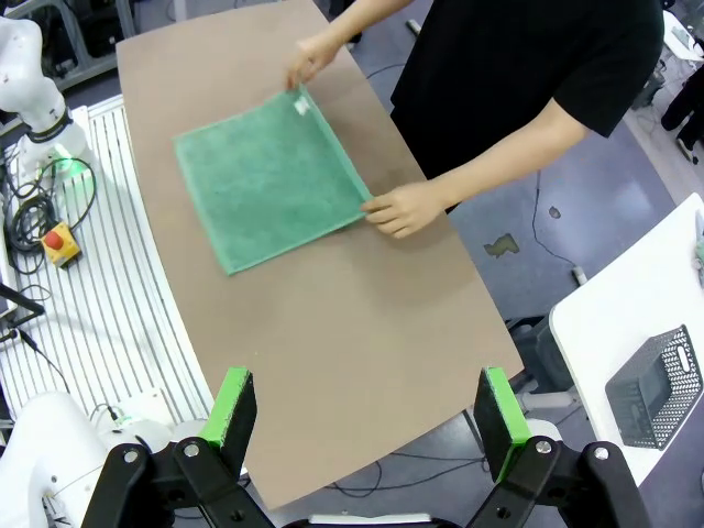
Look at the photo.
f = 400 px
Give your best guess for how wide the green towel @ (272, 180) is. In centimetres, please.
33.4 centimetres
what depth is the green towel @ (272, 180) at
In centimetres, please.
80.5 centimetres
